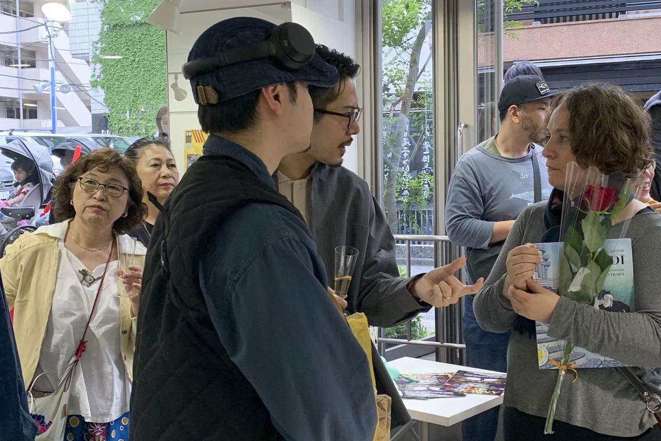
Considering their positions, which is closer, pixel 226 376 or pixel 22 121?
pixel 226 376

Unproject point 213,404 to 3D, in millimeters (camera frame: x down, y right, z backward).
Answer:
(280, -178, -1290)

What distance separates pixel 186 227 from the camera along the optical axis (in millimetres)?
1308

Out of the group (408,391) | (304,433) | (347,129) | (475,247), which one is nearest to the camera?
(304,433)

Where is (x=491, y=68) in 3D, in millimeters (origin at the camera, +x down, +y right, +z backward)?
(-992, 1060, -5590)

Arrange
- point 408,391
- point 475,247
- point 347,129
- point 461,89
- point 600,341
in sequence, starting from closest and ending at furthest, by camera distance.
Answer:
point 600,341 < point 347,129 < point 408,391 < point 475,247 < point 461,89

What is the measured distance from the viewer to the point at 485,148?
3927 millimetres

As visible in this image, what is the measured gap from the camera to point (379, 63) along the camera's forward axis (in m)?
5.77

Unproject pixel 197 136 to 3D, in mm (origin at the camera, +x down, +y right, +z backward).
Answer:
(-522, -826, -5412)

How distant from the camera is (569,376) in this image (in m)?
1.98

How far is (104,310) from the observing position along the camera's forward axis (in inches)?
113

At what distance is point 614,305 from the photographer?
6.41ft

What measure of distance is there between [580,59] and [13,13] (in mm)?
8170

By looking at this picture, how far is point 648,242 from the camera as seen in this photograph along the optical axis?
1948mm

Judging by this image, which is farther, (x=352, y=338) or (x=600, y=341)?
(x=600, y=341)

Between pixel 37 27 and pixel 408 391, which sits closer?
pixel 408 391

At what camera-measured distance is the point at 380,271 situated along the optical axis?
2404 mm

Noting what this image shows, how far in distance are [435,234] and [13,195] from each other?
3.16m

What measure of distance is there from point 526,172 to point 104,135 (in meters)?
3.60

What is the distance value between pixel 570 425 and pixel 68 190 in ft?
6.52

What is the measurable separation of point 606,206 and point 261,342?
1.03m

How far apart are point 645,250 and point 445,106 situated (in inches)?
144

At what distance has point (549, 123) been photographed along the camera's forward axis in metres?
2.12
